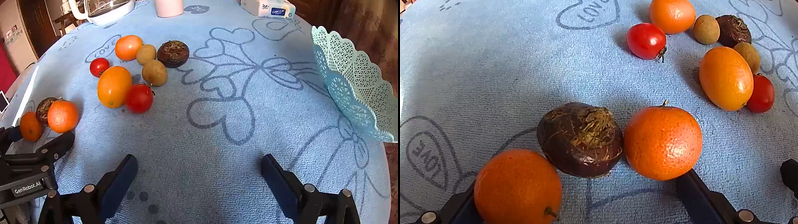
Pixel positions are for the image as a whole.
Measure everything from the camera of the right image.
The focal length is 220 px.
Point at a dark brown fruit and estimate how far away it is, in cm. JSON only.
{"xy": [580, 139], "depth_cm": 9.2}
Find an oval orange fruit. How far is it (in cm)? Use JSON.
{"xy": [725, 78], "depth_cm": 11.4}
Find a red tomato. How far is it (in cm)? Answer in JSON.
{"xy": [761, 94], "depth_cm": 11.7}
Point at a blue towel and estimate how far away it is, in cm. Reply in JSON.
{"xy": [503, 72], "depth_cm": 15.3}
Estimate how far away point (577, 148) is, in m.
0.091
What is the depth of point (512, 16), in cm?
19.5
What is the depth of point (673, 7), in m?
0.157
